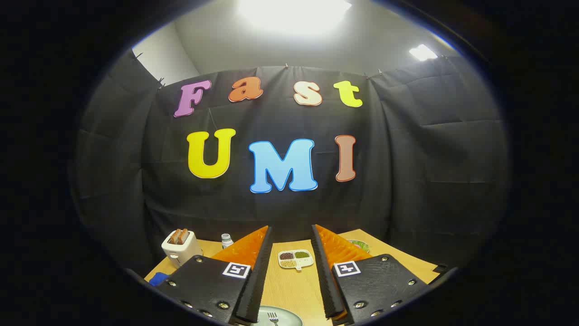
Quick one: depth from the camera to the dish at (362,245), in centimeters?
Around 56.7 centimeters.
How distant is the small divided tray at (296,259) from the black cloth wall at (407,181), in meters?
About 0.773 meters.
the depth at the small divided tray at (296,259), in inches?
About 20.5 inches from the camera.
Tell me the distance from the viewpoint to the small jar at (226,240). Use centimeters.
It's roughly 40.4 centimeters from the lens.
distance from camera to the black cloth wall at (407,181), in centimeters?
I'd estimate 66.0 centimeters.
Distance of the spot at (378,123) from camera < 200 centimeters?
Yes
